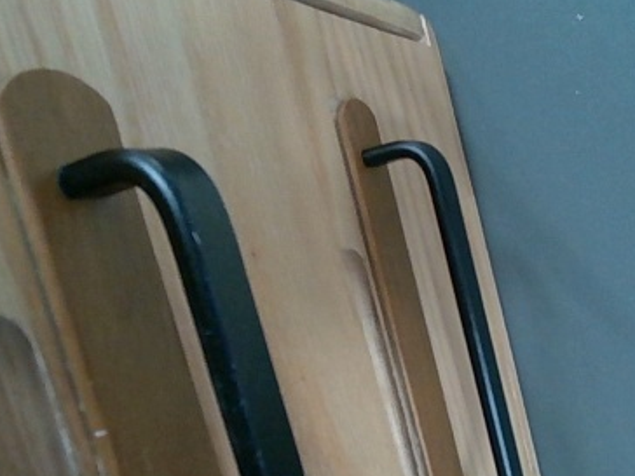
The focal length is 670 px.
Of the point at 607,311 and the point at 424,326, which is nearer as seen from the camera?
the point at 424,326

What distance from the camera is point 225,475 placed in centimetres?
16.4

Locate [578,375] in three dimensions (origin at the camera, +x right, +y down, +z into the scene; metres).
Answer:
(0.153, 0.080, 0.374)

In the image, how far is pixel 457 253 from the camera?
261 millimetres

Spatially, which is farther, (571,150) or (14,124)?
(571,150)

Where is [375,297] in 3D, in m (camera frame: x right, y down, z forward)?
(0.023, 0.024, 0.264)

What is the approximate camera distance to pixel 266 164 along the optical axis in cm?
22.3

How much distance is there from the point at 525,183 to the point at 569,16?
90mm

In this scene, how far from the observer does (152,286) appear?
16.2 cm

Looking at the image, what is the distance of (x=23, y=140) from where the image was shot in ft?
0.481

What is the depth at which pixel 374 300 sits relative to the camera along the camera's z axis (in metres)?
0.262

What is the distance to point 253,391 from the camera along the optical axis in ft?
0.446

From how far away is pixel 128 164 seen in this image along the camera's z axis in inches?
5.56

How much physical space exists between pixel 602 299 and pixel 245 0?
249 mm

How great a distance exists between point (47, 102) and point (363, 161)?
14.3 centimetres

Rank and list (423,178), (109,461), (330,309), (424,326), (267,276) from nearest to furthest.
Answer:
(109,461), (267,276), (330,309), (424,326), (423,178)

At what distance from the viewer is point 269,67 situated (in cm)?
24.0

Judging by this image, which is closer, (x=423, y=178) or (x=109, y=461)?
(x=109, y=461)

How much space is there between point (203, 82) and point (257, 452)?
11.7 centimetres

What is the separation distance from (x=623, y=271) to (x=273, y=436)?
28.0 centimetres

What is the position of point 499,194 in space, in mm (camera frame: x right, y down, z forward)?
(106, -25, 385)

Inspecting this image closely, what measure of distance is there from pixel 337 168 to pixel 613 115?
0.174 meters

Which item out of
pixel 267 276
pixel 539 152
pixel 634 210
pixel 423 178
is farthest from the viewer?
pixel 539 152
